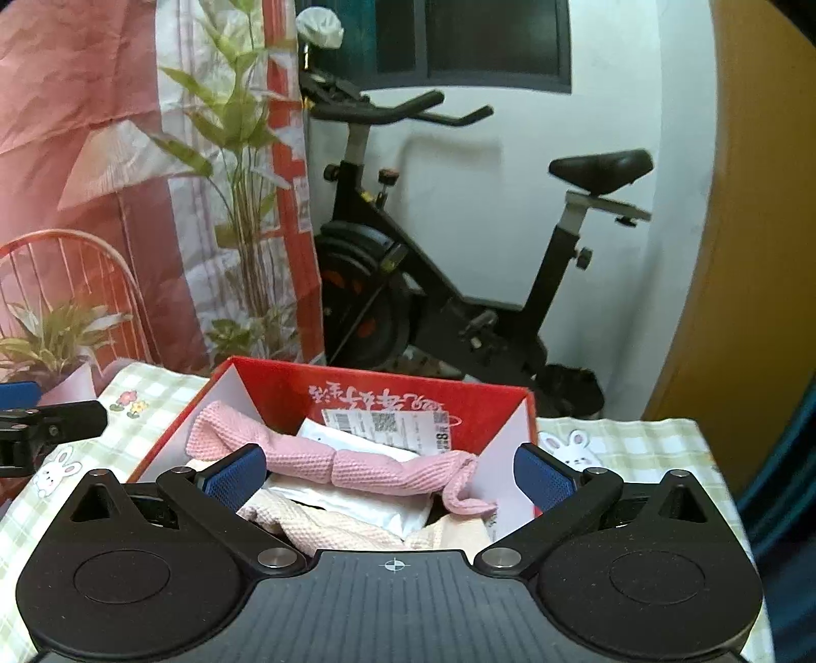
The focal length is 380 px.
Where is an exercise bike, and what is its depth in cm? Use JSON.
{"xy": [386, 298], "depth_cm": 109.6}
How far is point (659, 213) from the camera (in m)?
0.79
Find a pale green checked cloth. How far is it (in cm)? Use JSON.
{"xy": [638, 450], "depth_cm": 41.4}
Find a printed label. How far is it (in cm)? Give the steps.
Pixel: (423, 433)
Edge pixels: (344, 431), (450, 433)
Size in the image = √((450 − 344)² + (433 − 431)²) = 106 px
True size ≈ 11.1 cm
Distance = focal length × true size ÷ size in the image = 380 × 11.1 ÷ 106 = 39.8 cm
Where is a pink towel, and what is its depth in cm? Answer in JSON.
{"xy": [219, 431], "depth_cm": 29.2}
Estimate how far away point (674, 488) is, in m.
0.07
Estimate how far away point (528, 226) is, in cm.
107.1
